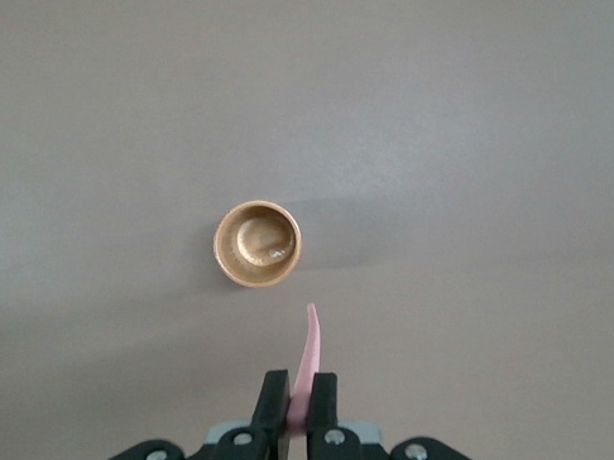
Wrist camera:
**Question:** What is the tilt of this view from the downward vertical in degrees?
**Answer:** 3 deg

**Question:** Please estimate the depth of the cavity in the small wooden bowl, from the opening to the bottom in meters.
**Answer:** 0.10 meters

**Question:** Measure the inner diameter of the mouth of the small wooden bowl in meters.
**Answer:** 0.07 meters

